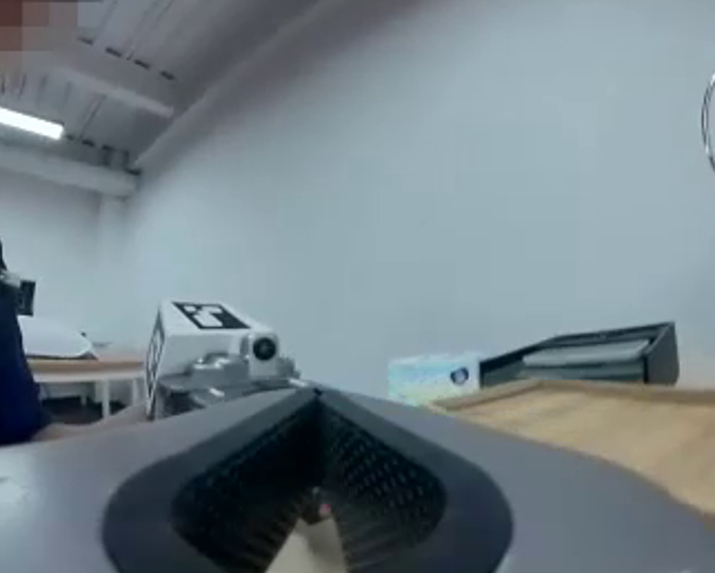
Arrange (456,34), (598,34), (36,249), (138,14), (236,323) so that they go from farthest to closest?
1. (36,249)
2. (138,14)
3. (456,34)
4. (598,34)
5. (236,323)

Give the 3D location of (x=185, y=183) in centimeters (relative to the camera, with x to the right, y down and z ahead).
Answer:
(-118.6, -69.4, 204.5)

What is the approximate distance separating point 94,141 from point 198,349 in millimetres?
3805

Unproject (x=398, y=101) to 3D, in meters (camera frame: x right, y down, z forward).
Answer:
(0.172, -0.701, 1.160)

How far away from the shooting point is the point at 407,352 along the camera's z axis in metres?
1.162

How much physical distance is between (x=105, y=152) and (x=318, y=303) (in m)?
3.126

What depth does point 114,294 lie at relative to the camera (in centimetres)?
277.5

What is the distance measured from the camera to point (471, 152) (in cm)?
101.9

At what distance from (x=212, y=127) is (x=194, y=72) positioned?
2.111 ft

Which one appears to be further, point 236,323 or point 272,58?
point 272,58

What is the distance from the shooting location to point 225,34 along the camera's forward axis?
175.8cm

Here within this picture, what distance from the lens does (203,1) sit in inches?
57.85

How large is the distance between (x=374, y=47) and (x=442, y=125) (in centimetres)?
53.2

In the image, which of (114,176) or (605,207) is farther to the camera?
(114,176)

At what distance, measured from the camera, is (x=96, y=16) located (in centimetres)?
133.7

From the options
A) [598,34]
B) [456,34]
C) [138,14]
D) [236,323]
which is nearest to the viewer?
[236,323]

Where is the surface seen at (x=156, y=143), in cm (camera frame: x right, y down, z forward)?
(-165.4, -115.2, 229.2)

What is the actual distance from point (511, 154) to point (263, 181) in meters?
1.155

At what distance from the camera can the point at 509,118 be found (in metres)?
0.944

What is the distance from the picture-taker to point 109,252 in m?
2.782

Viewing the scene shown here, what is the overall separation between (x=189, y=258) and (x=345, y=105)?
135.9 cm

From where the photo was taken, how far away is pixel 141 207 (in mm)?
2496

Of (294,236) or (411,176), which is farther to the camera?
(294,236)
